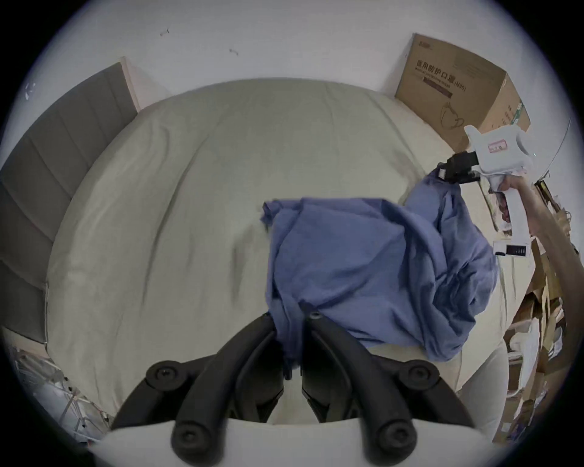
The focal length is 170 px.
Estimate the distance between the camera and point <267, 166>.
267 mm.
Range to point <254, 192>?
238 mm or so.
distance camera point <365, 100>
The camera is 532 mm from point <365, 100>.
Find the depth of point <308, 119>.
Point <308, 119> sits about 367 mm away.
Determine whether point <237, 227> is positioned at a distance of less than 400 mm from the camera.
Yep.
How far away does point <405, 191> sit from the point where this was shot?
It's about 269 mm away.
